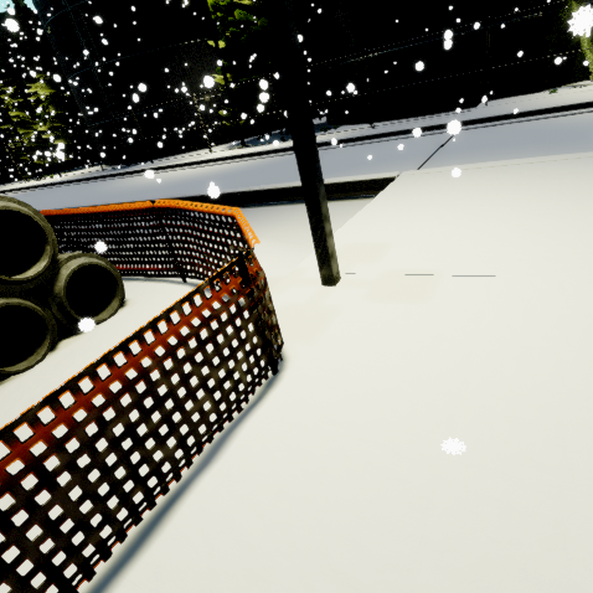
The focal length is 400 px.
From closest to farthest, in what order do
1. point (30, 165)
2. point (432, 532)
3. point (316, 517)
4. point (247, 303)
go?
point (432, 532), point (316, 517), point (247, 303), point (30, 165)

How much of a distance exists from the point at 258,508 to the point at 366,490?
2.10 feet

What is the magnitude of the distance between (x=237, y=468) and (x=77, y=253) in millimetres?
4148

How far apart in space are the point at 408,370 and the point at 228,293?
4.91 ft

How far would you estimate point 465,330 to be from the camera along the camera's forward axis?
3346 millimetres

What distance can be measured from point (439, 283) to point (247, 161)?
1659 cm

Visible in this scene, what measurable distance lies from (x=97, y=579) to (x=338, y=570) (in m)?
1.32

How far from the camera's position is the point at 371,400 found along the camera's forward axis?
2.84 metres

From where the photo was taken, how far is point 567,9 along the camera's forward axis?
16740 millimetres

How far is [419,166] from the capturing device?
10.8 meters

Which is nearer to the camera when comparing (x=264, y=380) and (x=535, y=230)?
(x=264, y=380)

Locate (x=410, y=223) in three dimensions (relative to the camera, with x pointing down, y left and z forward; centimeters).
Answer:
(-108, -175, 608)

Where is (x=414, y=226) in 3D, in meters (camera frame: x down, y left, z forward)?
(-1.02, -1.78, 5.93)

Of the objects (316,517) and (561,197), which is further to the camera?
(561,197)

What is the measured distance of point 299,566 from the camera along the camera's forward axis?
1.89 m

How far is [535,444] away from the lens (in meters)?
2.19

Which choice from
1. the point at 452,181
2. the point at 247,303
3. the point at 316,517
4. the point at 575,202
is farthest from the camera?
the point at 452,181

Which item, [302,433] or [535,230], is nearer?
[302,433]

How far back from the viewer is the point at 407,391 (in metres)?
2.84

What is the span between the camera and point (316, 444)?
8.43 ft

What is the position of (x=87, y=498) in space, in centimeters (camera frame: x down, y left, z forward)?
(103, 106, 200)

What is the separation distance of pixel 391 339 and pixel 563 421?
1.47 meters

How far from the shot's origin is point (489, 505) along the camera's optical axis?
1.93 metres
